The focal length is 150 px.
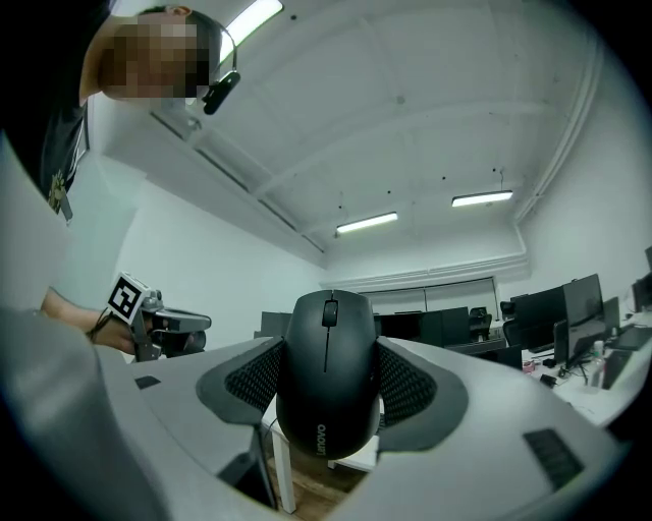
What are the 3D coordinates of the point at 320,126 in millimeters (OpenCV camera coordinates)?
(-102, -1857, 1739)

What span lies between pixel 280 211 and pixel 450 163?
11.570ft

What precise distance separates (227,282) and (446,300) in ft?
15.094

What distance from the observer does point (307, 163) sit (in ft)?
7.027

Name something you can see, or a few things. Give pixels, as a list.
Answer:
- mouse (327,377)

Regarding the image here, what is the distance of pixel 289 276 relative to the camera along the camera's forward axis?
331.8 centimetres

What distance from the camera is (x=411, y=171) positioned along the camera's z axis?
2257 millimetres

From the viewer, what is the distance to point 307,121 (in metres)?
1.669

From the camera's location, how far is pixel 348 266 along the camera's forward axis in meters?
4.390

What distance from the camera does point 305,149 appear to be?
6.765 feet

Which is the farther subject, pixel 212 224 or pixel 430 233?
pixel 430 233

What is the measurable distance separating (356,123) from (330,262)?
363.8 centimetres

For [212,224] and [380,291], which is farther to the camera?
[380,291]

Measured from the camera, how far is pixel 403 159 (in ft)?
6.801

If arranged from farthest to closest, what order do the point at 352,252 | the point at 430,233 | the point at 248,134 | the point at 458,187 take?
1. the point at 352,252
2. the point at 430,233
3. the point at 458,187
4. the point at 248,134

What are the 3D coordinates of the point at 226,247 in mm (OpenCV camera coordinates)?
(-1600, -199, 2182)

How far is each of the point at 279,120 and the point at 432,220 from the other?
148.09 inches

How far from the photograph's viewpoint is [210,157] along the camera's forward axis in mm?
1986
